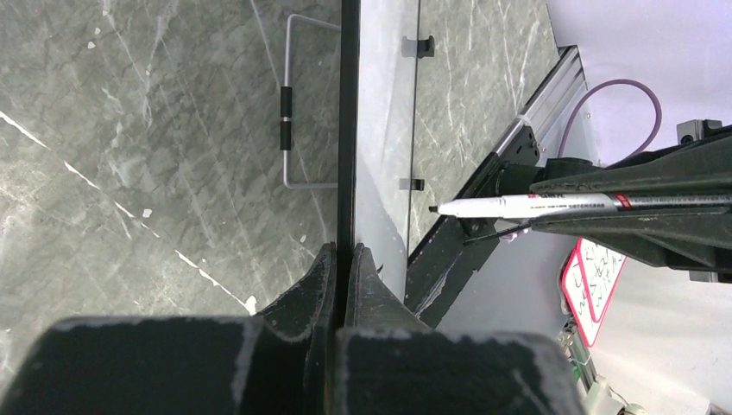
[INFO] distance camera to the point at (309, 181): 14.7 inches
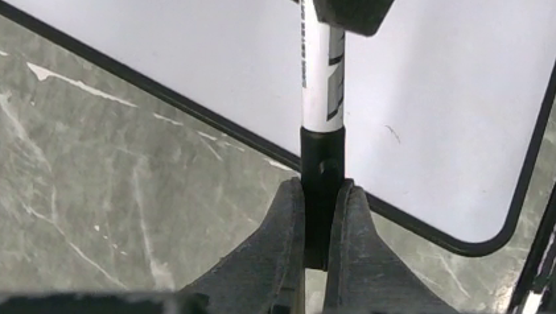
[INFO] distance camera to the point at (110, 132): 18.9 inches
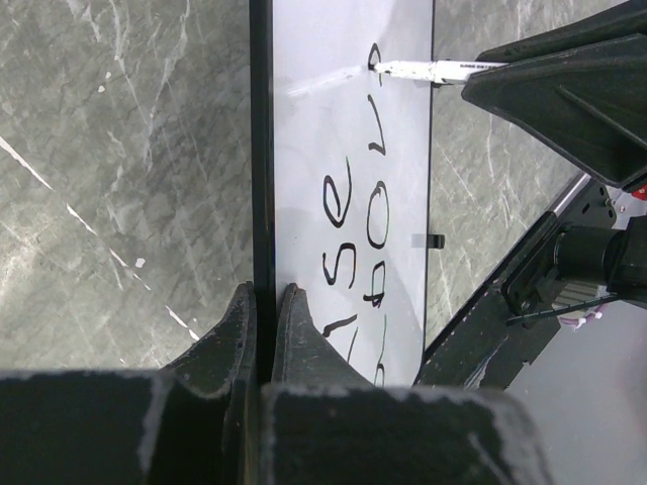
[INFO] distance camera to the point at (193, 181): 12.6 inches
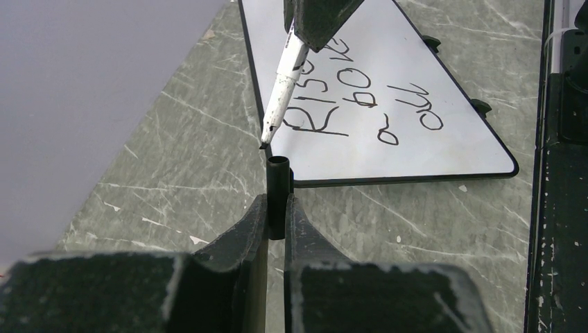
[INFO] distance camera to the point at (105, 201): 22.1 inches
